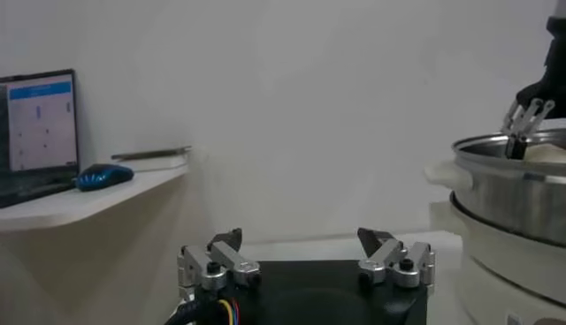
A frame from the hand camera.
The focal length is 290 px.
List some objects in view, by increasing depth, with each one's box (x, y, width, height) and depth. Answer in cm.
white electric steamer pot: [424, 129, 142, 196], 27.0 cm
blue computer mouse: [75, 164, 59, 28], 47.1 cm
black laptop: [0, 70, 80, 138], 70.2 cm

